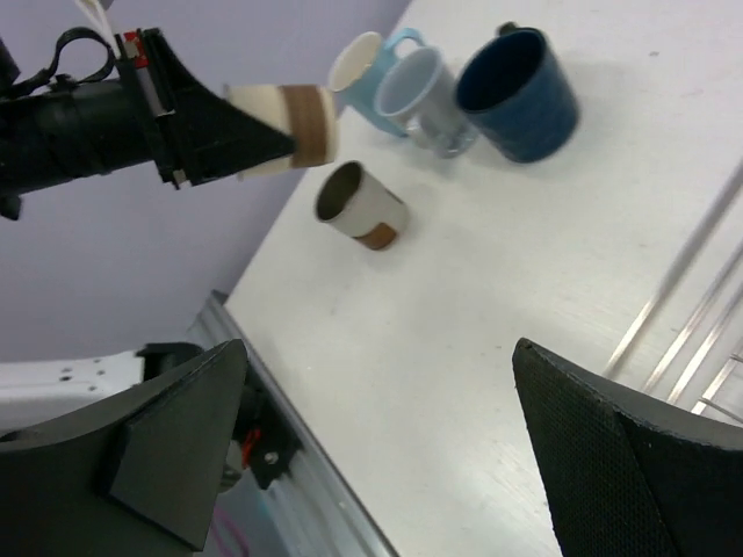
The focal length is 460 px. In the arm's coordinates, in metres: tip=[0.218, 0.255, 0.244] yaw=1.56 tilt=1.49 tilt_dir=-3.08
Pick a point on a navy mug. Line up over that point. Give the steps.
Navy mug: at (540, 113)
Going straight down, the gripper lands at: (614, 460)
Error right in the picture: about 0.031 m (measured in the arm's xy plane; from this camera angle, the point appears left of the landing spot)
Error up in the picture: about 0.266 m
Picture right, in the arm's axes = (cos(yaw), sin(yaw)) = (cos(1.56), sin(1.56)) = (0.011, 1.000)
Picture up, in the arm's axes = (-sin(yaw), cos(yaw)) = (-1.000, 0.011)
Move = error right * picture right + error up * picture up = 0.031 * (0.011, 1.000) + 0.266 * (-1.000, 0.011) = (-0.266, 0.034) m
Goal = tip + move = (0.218, 0.255) + (-0.266, 0.034) = (-0.048, 0.289) m
Length of the move = sqrt((-0.266)^2 + 0.034^2) = 0.268 m
Lined up before the move (within 0.02 m)? 0.268 >= 0.02, so no
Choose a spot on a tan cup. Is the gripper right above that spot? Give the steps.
Tan cup: at (354, 203)
Going straight down, the gripper lands at: (614, 460)
Error right in the picture: about -0.161 m
Error up in the picture: about 0.262 m
Picture right, in the arm's axes = (cos(yaw), sin(yaw)) = (cos(1.56), sin(1.56)) = (0.011, 1.000)
Picture up, in the arm's axes = (-sin(yaw), cos(yaw)) = (-1.000, 0.011)
Move = error right * picture right + error up * picture up = -0.161 * (0.011, 1.000) + 0.262 * (-1.000, 0.011) = (-0.264, -0.158) m
Goal = tip + move = (0.218, 0.255) + (-0.264, -0.158) = (-0.046, 0.097) m
Length of the move = sqrt((-0.264)^2 + (-0.158)^2) = 0.308 m
Lined up (within 0.02 m)? 0.308 >= 0.02, so no
